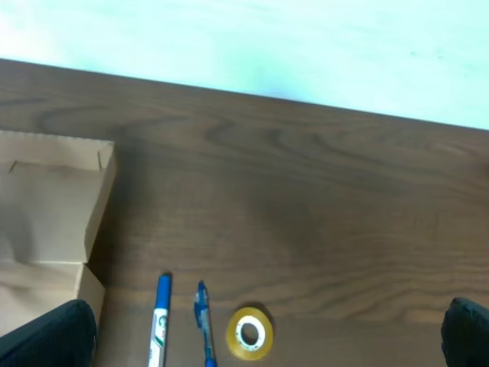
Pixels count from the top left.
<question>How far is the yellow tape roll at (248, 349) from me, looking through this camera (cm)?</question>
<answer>I'd estimate 40.5 centimetres.</answer>
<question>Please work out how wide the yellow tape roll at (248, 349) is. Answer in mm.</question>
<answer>I'd estimate 54 millimetres.</answer>
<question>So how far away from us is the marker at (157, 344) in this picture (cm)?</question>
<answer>It's about 39.2 centimetres away.</answer>
